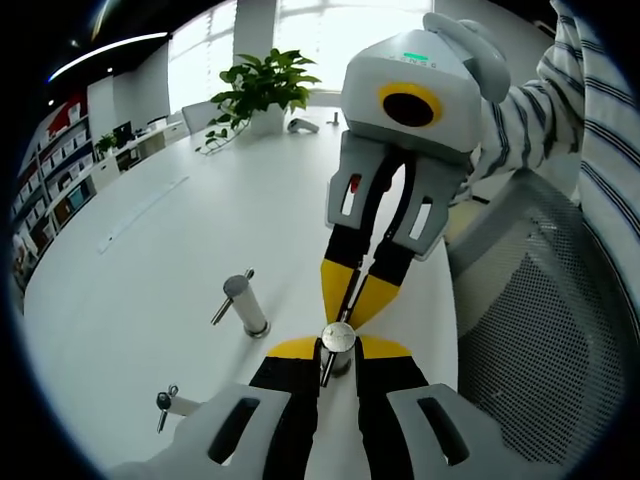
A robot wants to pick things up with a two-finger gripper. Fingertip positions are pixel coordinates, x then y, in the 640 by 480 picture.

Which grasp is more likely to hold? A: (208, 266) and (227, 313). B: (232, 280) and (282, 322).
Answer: B

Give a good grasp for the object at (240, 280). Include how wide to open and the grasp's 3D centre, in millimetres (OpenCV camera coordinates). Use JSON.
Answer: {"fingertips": [[222, 291], [274, 327]], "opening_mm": 59, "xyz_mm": [-70, 51, 153]}

